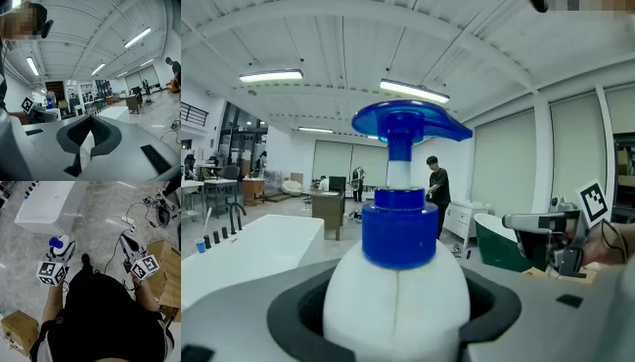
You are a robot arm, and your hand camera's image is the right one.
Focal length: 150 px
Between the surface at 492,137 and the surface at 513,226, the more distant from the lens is the surface at 492,137.
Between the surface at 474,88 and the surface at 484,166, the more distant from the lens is the surface at 484,166.
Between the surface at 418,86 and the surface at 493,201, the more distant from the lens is the surface at 493,201.
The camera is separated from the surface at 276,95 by 2.23 m.
